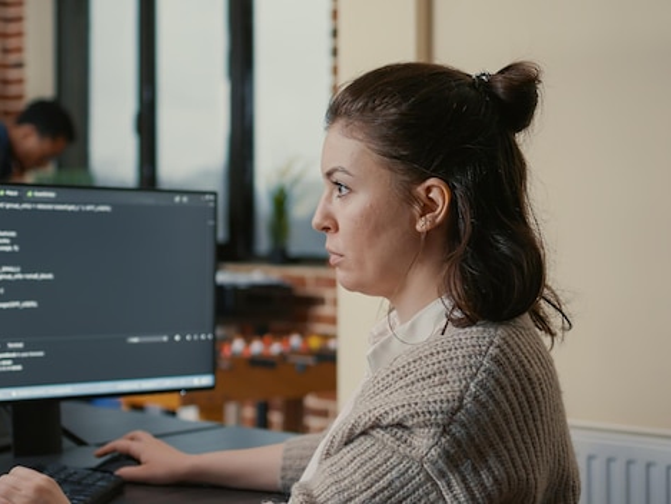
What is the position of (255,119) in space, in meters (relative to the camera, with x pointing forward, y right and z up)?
(5.23, -0.37, 0.61)

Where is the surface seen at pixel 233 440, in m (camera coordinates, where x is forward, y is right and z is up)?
(1.99, -0.18, -0.33)

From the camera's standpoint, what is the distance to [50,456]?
1827 millimetres

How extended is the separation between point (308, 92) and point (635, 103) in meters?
2.99

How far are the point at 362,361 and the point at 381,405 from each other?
113cm

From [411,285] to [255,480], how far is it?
462 mm

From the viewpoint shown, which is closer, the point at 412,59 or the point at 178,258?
the point at 178,258

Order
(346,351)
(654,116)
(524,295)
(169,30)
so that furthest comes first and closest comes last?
(169,30), (346,351), (654,116), (524,295)

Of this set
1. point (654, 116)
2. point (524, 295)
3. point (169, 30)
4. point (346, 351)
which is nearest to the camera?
point (524, 295)

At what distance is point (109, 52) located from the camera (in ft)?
20.0

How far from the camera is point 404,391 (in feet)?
4.11

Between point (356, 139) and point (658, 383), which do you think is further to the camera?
point (658, 383)

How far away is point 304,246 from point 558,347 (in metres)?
2.92

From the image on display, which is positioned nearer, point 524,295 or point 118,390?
point 524,295

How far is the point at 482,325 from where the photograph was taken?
1.30 metres

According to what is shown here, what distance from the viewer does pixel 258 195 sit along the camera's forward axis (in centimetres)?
527

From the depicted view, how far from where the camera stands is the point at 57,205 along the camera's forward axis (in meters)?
1.75

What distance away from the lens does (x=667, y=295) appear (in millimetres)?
2020

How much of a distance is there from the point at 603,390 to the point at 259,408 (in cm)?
192

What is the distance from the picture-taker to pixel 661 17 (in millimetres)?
2012

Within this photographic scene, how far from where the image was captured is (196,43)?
18.0 feet

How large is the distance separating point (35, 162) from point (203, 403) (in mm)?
1967

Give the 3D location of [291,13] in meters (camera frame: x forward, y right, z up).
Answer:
(5.00, -0.20, 1.05)
